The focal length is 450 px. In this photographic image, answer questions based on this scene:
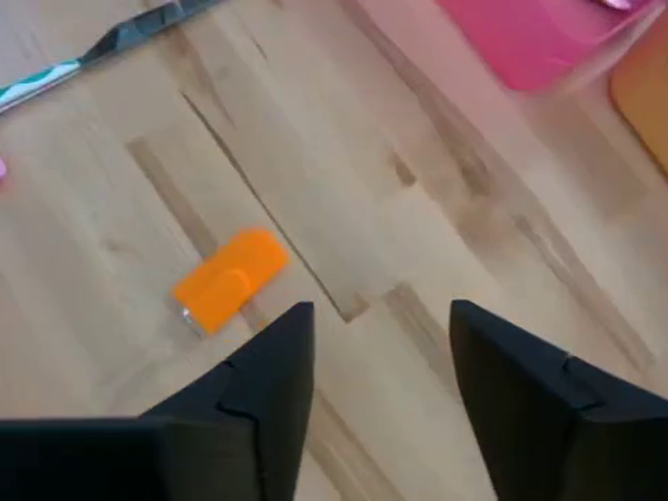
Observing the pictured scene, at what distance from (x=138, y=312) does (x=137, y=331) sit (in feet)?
0.03

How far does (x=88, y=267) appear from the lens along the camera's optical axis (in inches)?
9.55

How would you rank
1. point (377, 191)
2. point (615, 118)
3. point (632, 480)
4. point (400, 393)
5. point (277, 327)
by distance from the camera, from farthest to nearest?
point (615, 118) → point (377, 191) → point (400, 393) → point (277, 327) → point (632, 480)

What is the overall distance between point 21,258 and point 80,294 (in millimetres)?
36

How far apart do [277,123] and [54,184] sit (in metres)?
0.13

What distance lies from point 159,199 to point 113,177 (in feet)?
0.09

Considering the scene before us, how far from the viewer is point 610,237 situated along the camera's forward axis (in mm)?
283

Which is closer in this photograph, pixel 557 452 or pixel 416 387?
pixel 557 452

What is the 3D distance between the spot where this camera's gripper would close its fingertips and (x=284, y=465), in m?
0.04

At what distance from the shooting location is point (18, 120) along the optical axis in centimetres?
25.4

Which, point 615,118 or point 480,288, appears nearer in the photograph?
point 480,288

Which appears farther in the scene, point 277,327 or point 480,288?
point 480,288

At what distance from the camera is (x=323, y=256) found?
0.26 meters

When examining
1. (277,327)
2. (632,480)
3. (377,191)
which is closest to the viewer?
(632,480)

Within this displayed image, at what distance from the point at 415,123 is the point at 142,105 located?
164mm

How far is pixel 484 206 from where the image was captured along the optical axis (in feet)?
0.91

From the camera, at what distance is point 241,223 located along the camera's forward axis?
0.26 meters

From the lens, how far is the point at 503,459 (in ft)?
0.27

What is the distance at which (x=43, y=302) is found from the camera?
9.30 inches

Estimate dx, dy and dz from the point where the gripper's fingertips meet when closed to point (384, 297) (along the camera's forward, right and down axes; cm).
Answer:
(14.9, 1.5, 0.9)

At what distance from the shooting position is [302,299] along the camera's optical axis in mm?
252

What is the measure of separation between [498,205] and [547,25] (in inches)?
4.03

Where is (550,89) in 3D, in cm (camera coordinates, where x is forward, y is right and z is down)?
(30.0, 14.7, -10.9)

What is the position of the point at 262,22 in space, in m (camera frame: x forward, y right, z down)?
(0.285, -0.045, -0.144)

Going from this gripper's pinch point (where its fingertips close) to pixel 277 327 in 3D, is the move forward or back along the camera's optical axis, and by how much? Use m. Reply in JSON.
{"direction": "back", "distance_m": 0.019}

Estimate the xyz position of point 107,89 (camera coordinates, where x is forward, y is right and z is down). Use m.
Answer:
(0.264, -0.131, -0.093)

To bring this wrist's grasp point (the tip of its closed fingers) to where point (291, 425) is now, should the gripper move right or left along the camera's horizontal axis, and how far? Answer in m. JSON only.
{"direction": "left", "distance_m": 0.021}
